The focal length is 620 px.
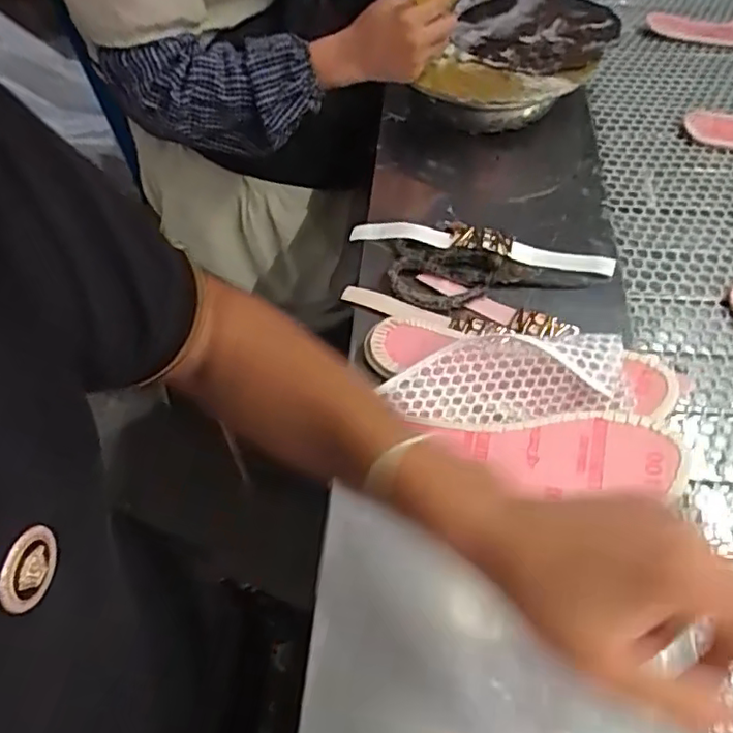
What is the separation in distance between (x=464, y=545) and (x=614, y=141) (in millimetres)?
633

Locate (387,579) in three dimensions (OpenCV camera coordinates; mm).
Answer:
(17, 157, 453)

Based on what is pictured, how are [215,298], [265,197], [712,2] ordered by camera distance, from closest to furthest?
[215,298] < [265,197] < [712,2]

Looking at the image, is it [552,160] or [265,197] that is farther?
[265,197]

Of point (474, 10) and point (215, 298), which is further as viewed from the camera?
point (474, 10)

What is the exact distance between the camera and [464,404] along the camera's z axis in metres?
0.488

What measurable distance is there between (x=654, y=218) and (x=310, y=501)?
32.24 inches

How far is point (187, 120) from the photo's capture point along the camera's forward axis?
0.679 m

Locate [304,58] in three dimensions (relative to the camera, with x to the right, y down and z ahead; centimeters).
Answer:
(-6.1, -31.7, 65.0)

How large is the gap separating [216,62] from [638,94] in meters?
0.525

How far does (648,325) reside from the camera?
0.572 meters

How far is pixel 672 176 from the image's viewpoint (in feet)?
2.258

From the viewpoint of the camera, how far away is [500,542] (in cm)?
25.5

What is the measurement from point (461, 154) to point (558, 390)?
362 millimetres

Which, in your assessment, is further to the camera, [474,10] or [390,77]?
[474,10]

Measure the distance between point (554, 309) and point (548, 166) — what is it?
23.8 centimetres

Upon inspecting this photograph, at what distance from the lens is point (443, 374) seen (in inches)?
19.37

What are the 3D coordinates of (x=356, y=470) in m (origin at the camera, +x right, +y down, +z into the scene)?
(-0.004, 0.054, 0.319)

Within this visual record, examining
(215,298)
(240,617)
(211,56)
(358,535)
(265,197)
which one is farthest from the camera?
(265,197)

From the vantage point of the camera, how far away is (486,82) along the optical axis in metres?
0.663

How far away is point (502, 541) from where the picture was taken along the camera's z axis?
0.255 metres

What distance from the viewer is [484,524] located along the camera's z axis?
262 millimetres

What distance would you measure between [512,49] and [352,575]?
584 millimetres
